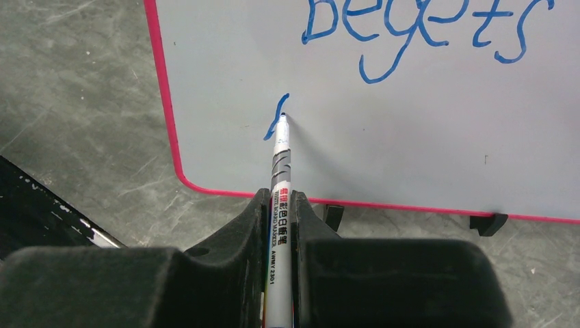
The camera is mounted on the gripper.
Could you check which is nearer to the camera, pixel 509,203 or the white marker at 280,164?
The white marker at 280,164.
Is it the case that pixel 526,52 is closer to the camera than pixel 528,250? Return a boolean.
True
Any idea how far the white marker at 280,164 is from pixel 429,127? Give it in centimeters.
Approx. 11.7 centimetres.
